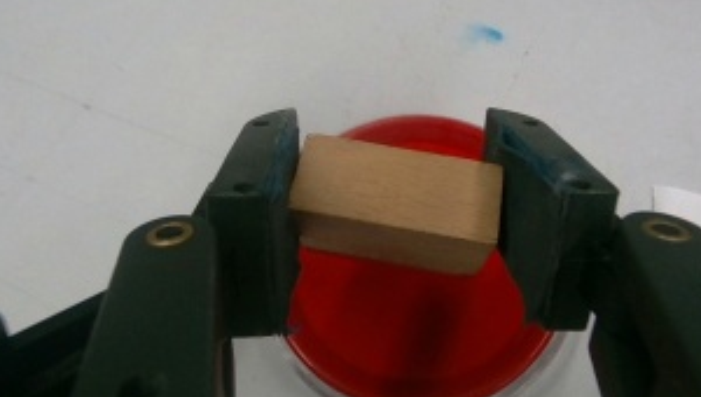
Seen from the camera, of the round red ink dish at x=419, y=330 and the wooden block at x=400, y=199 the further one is the round red ink dish.
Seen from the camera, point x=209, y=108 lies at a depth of 168 millimeters.
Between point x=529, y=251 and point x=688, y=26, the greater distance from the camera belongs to point x=688, y=26.
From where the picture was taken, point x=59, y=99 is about 178 millimeters away.
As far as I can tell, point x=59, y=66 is 184 millimeters from the camera.
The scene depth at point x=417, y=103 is 159 millimeters.
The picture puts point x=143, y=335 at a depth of 55 millimeters.
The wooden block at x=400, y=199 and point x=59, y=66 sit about 158 millimeters from each other.
